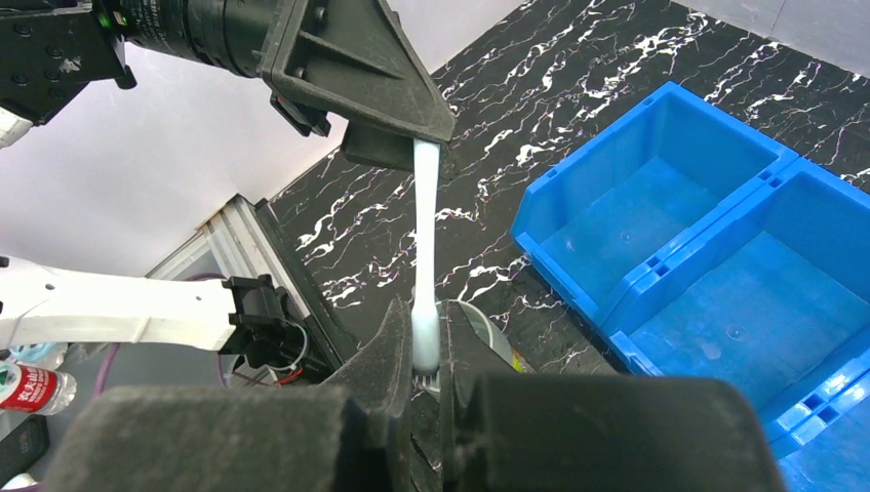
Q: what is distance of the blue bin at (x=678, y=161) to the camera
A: 543 mm from the camera.
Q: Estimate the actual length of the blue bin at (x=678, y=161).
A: It comes to about 247 mm.
